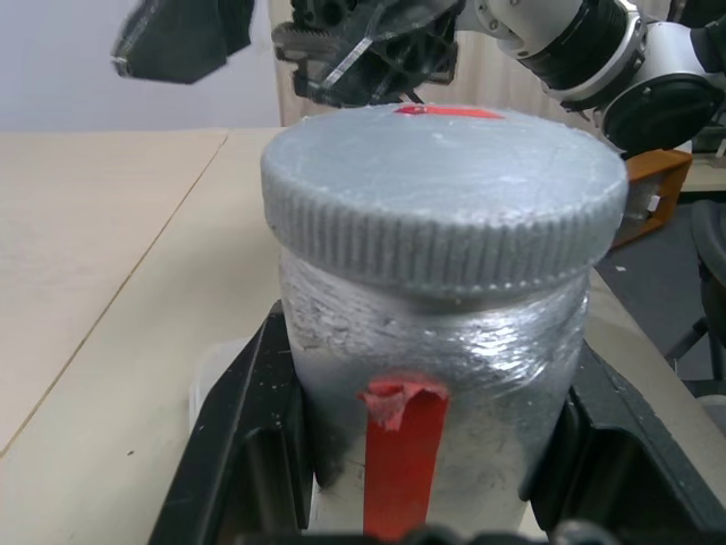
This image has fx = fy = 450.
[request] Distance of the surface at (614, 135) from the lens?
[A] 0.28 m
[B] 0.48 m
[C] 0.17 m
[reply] A
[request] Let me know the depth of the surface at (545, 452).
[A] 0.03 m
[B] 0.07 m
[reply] B
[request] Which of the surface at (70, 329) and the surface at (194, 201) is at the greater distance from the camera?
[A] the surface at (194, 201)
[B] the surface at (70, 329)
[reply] A
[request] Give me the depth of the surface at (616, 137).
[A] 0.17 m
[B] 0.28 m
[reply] B
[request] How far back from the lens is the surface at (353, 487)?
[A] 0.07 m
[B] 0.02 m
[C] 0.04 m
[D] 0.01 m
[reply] A
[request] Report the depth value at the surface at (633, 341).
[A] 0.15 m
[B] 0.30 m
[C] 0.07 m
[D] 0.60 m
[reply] B
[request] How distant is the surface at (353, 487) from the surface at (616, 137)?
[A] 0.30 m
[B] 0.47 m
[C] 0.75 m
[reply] A
